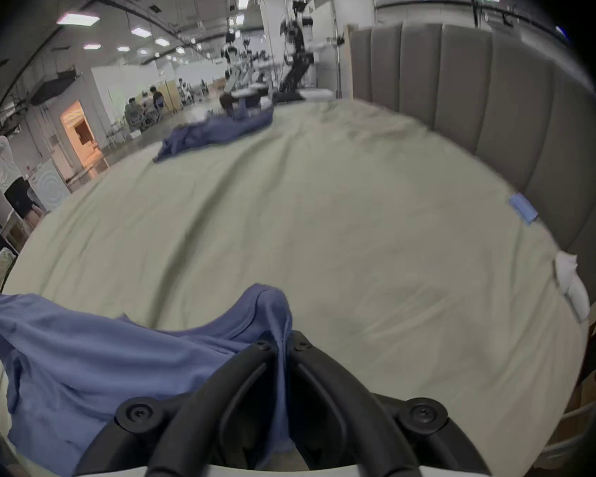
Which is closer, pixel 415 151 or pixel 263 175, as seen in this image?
pixel 263 175

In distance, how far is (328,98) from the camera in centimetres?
194.7

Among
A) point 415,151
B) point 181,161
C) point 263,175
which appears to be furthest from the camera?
point 181,161

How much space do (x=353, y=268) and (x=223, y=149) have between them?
1.275ft

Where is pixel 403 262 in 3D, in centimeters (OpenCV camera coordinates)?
(10.4, 2.2, 17.8)

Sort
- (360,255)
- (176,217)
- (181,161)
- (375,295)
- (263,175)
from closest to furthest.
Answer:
1. (375,295)
2. (360,255)
3. (176,217)
4. (263,175)
5. (181,161)

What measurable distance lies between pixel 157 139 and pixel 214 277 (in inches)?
180.83

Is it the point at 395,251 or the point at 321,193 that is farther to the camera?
the point at 321,193

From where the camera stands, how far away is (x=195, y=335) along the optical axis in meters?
0.12

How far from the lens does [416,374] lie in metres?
0.11

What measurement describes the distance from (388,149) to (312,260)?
12.01 inches

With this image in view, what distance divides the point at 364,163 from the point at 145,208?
382 mm

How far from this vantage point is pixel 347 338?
0.14 m

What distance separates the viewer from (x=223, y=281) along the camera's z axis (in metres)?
0.17

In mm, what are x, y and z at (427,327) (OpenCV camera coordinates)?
(109, 72, 133)

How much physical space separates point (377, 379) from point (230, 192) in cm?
28.0

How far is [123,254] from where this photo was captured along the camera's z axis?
0.678 ft

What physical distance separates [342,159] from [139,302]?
35.1cm

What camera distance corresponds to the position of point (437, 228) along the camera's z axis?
204mm

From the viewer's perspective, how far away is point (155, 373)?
0.326 feet

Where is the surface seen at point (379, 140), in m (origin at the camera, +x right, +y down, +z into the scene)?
(0.178, -0.210, 0.377)

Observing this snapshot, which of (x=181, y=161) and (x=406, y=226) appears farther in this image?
(x=181, y=161)

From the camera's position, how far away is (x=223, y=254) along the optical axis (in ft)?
0.65
